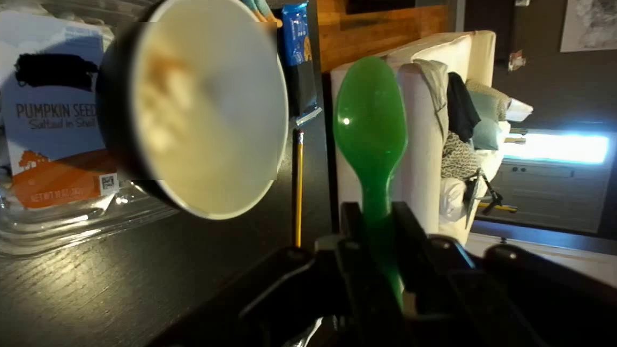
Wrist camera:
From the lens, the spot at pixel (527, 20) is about 428.3 centimeters away.
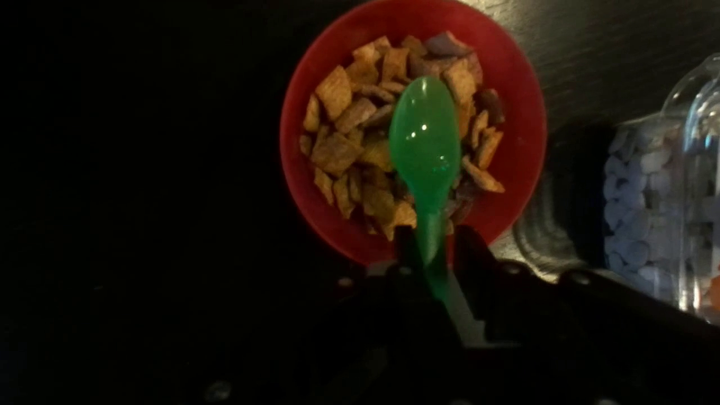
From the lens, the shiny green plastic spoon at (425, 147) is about 15.4 centimeters away.
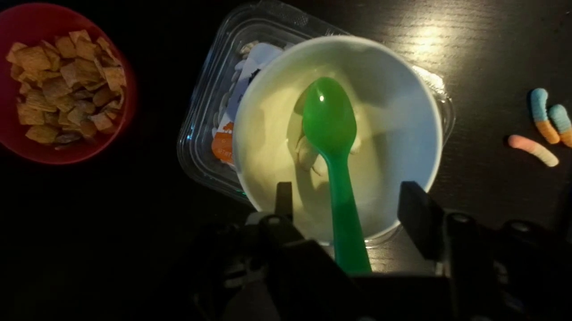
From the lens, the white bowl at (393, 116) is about 20.4 centimeters away.
